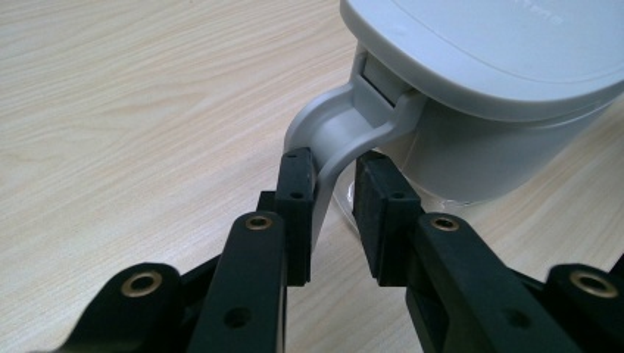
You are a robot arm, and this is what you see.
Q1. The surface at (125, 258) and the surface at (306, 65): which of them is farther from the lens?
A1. The surface at (306, 65).

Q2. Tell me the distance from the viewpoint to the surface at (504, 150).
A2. ~9.5 cm.

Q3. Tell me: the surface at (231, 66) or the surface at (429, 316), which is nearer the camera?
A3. The surface at (429, 316).

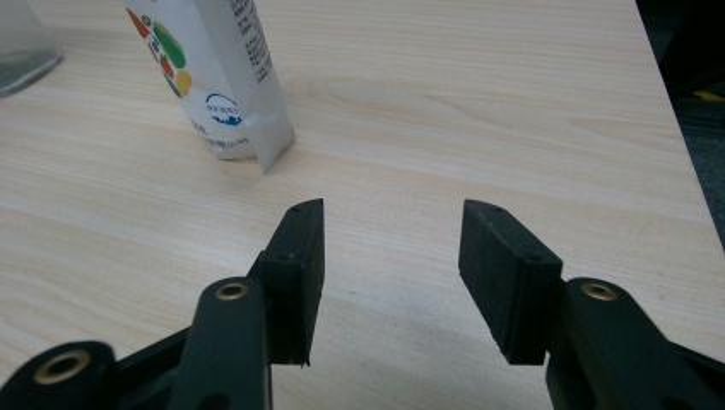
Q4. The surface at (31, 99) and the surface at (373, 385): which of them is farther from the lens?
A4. The surface at (31, 99).

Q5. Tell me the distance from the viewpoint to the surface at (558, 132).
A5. ~21.1 cm.

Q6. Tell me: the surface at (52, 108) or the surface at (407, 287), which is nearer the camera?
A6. The surface at (407, 287).

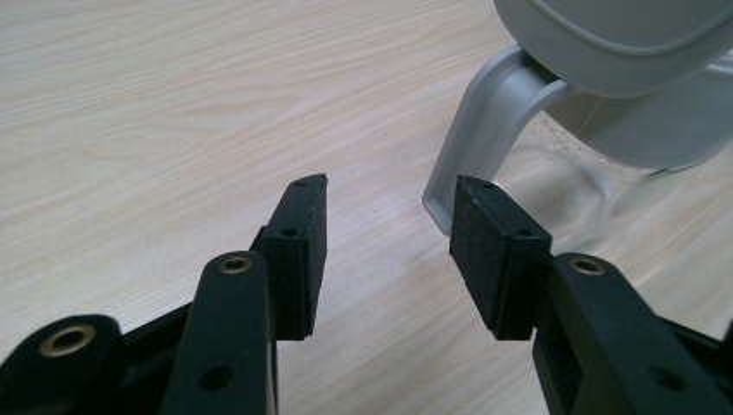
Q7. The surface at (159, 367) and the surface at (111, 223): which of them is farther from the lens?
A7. The surface at (111, 223).

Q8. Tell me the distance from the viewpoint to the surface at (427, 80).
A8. ~25.5 cm.

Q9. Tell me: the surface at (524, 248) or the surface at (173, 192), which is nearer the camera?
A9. The surface at (524, 248).

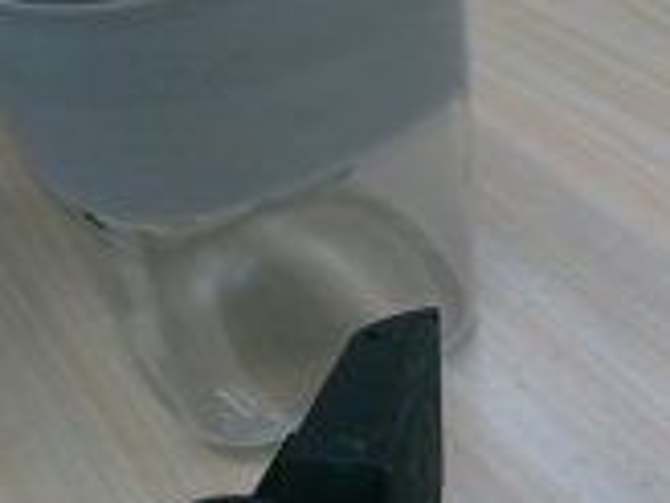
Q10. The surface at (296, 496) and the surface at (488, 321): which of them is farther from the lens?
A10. The surface at (488, 321).

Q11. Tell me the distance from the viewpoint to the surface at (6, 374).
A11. ~21.3 cm.

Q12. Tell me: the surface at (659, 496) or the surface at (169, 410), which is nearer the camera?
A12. The surface at (659, 496).

